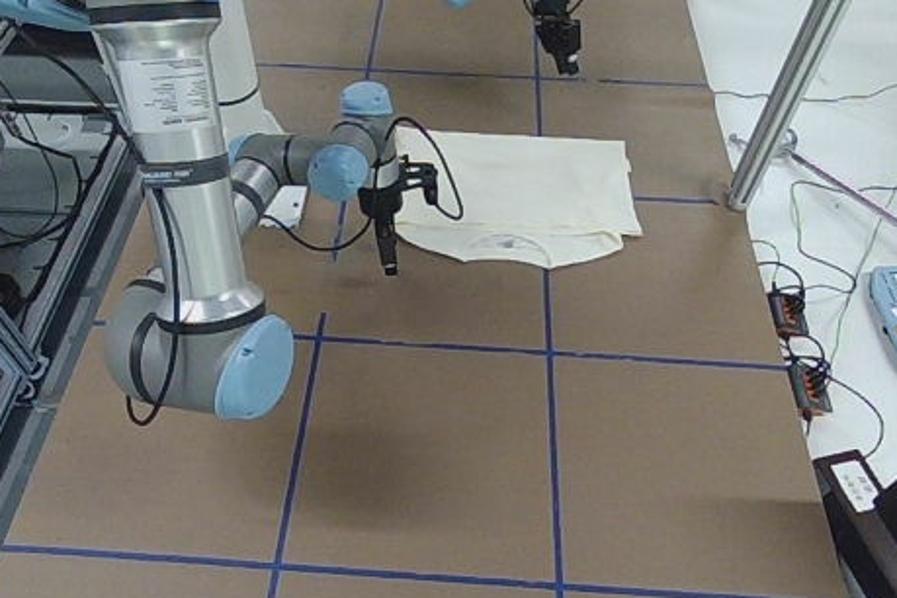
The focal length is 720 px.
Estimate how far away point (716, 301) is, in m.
1.305
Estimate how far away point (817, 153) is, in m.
1.706
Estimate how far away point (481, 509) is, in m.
1.072
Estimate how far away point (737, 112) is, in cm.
179.5
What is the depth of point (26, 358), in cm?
212.6
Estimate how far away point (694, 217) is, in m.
1.437
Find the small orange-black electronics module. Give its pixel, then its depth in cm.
(786, 309), 138.3 cm
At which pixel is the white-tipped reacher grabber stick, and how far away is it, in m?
(847, 188), 1.588 m
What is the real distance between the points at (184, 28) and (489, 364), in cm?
73.7
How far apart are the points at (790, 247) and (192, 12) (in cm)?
133.9
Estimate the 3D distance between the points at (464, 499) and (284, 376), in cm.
39.1
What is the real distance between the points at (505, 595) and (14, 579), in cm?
68.5
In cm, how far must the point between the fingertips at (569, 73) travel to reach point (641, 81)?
33.8
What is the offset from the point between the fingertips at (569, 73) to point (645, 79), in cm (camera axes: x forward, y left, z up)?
24.7, -23.2, 8.6
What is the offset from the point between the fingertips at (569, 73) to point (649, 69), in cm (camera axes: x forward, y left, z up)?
27.1, -24.9, 11.9
